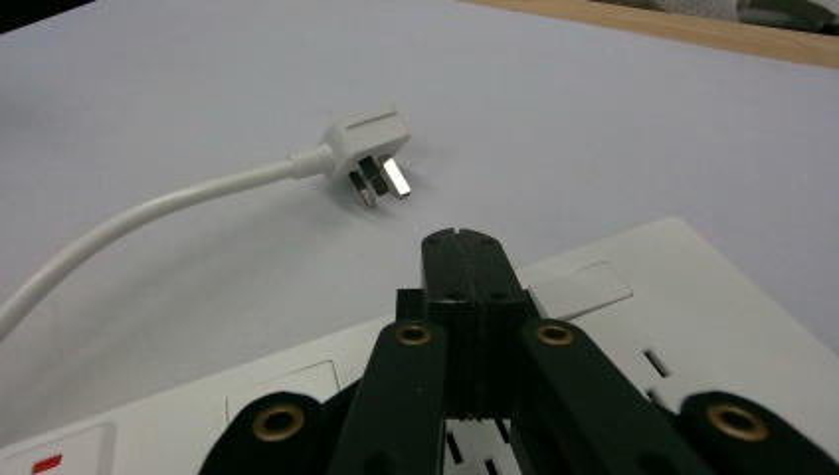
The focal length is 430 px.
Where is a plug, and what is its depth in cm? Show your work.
Location: (365, 137)
Edge pixels: (341, 119), (368, 206)
Size in the image = sqrt((368 - 341)^2 + (206 - 119)^2) = 91 px
Actual size ≈ 4.0 cm
Distance from the camera = focal length * actual size / size in the image = 430 * 4.0 / 91 = 18.9 cm
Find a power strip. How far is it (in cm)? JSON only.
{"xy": [695, 333], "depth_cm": 11.4}
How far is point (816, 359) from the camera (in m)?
0.107
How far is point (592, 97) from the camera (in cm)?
23.8
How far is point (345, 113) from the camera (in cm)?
25.0
